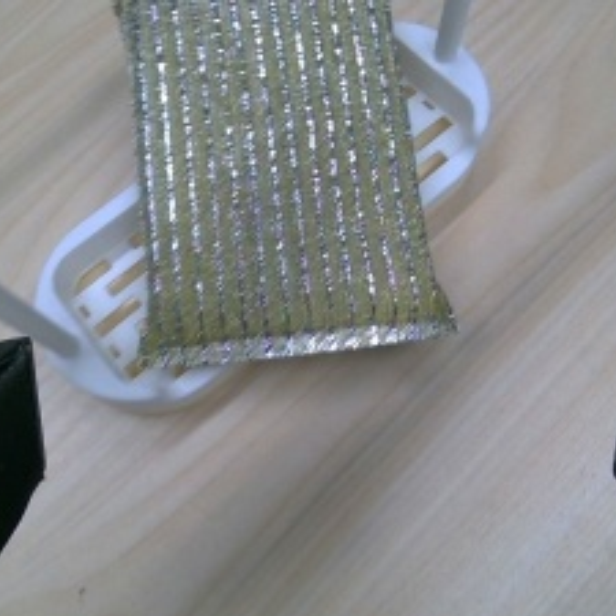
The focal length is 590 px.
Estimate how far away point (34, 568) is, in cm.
18.8
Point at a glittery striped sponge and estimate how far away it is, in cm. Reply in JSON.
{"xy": [291, 275], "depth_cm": 18.0}
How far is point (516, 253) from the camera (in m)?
0.206
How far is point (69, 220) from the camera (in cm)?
22.4
